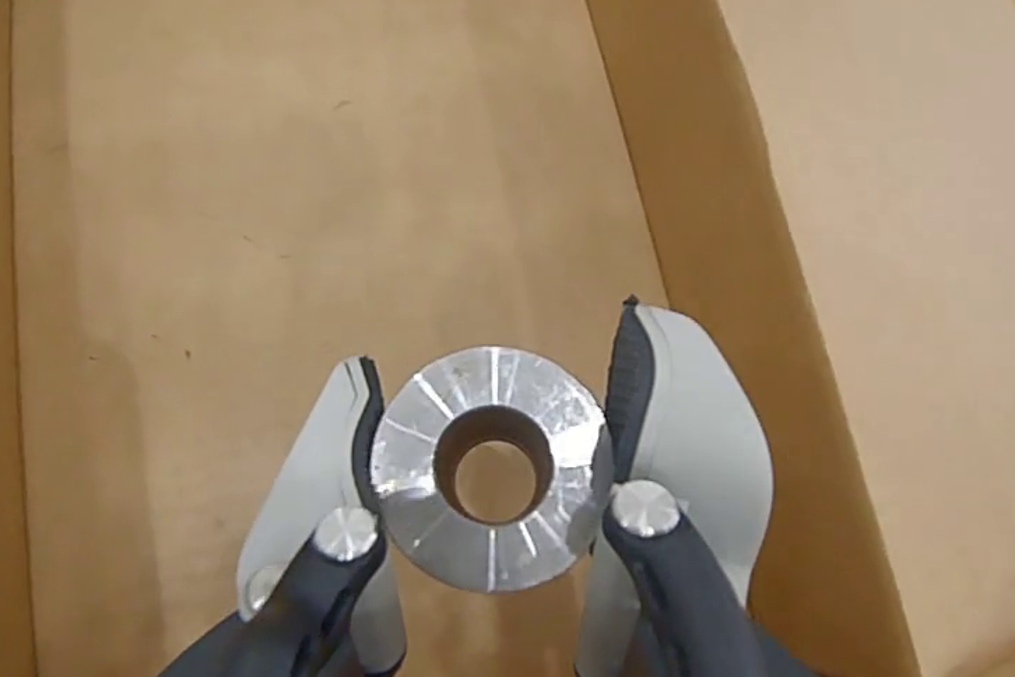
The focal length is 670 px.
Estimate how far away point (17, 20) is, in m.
0.226
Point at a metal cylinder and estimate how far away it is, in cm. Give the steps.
Pixel: (477, 396)
Endpoints: (452, 583), (529, 352)
Size in the image = √((529 − 452)² + (583 − 352)²) = 243 px
Actual size ≈ 4.0 cm
Distance from the camera = focal length × actual size ÷ size in the image = 670 × 4.0 ÷ 243 = 11.0 cm
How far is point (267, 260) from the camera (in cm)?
21.4
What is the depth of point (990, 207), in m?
0.203
